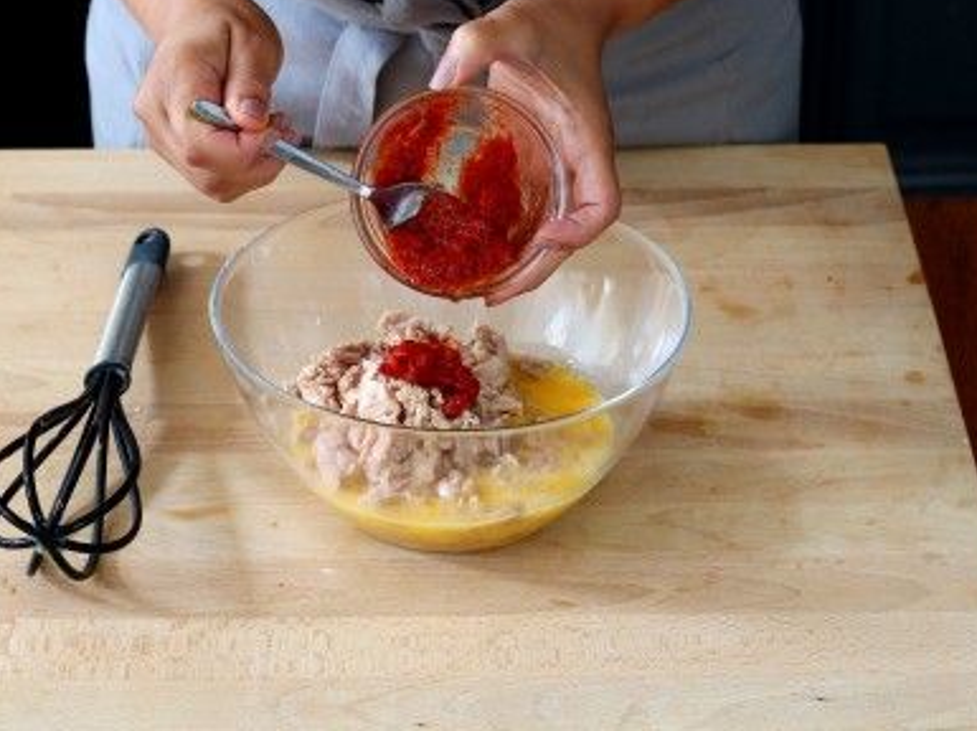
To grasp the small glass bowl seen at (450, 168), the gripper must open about 0.3 feet.
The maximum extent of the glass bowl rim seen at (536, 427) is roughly 0.7 feet.
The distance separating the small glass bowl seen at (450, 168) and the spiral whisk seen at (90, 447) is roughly 0.7 feet.
